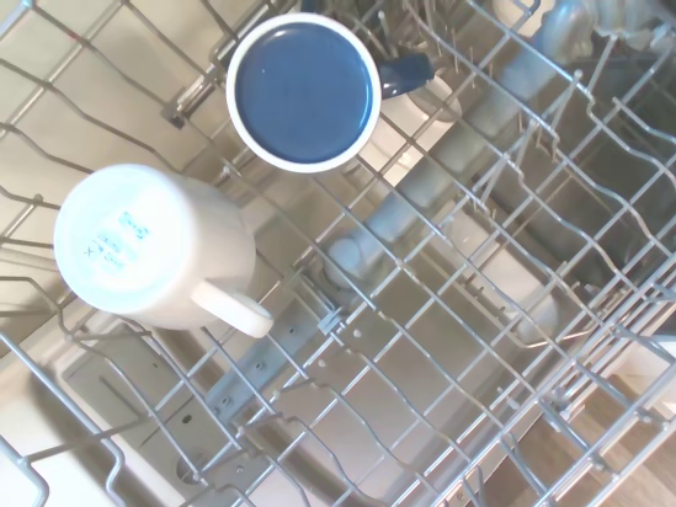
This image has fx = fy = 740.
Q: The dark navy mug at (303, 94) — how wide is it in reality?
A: Just about 8.1 centimeters.
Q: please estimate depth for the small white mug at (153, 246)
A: 41.9 centimeters from the camera.
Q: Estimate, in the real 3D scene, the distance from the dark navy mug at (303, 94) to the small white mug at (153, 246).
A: Around 12.0 centimeters, point to point.
